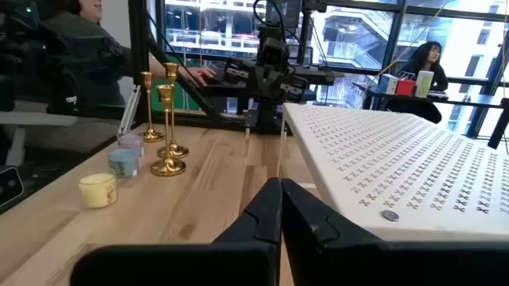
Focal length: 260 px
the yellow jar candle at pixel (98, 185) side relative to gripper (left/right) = left
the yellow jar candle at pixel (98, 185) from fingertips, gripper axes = left: 0.240 m, down: 0.128 m, forward: 0.223 m
